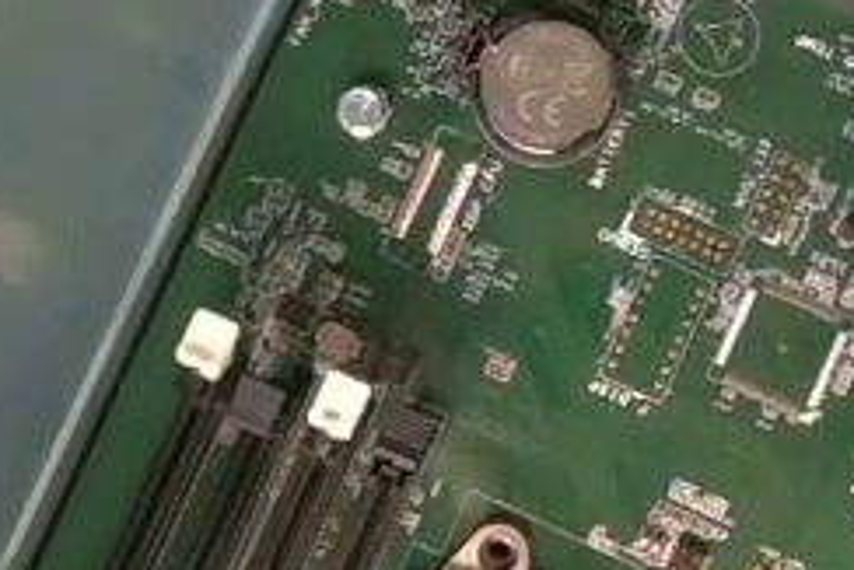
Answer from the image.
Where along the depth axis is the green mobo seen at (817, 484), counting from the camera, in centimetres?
About 20.8 centimetres from the camera.
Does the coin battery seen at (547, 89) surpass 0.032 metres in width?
no
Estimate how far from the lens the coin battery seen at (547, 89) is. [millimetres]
Its depth is about 204 millimetres.
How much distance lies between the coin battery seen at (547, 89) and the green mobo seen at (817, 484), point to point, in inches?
About 2.8 inches, straight-line.
